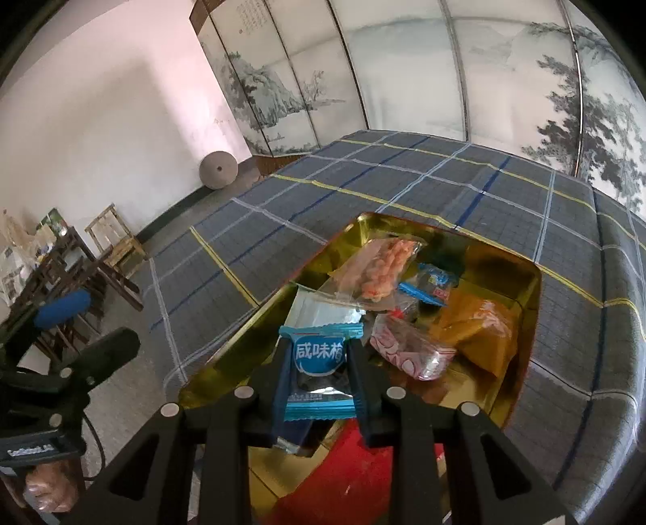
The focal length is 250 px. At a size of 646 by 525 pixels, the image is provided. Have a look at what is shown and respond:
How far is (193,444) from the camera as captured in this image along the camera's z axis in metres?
0.061

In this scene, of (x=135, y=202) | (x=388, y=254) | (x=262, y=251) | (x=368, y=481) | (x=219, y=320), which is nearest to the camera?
(x=368, y=481)

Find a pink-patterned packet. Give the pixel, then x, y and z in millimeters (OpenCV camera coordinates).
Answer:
(408, 351), at (52, 42, 133)

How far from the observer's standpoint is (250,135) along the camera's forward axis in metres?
1.834

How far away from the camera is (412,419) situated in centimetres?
6.1

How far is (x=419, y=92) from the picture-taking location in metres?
0.761

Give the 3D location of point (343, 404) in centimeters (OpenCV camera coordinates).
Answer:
(1.1, 5.5, 9.9)

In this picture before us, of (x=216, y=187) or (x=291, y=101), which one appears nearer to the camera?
(x=291, y=101)

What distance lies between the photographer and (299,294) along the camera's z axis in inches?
7.55

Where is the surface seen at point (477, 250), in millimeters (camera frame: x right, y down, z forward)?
(128, -23, 170)

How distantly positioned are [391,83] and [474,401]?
1.178 metres

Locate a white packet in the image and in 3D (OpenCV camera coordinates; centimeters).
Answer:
(323, 313), at (0.4, 2.4, 17.3)

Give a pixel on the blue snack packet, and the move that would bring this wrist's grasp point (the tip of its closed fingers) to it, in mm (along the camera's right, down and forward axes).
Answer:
[319, 372], offset (-1, 6, -22)

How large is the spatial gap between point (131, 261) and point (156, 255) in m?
2.187

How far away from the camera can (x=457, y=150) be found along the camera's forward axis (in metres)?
0.408

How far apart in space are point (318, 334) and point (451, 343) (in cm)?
9.6

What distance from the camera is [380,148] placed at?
48.8 cm

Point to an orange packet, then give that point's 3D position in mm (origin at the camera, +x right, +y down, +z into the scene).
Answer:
(481, 331), at (106, 34, 135)

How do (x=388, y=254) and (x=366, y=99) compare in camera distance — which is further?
(x=366, y=99)

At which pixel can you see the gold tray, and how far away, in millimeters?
[521,283], 150 millimeters

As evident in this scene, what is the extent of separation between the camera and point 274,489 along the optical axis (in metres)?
0.126

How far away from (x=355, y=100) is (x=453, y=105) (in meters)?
0.494
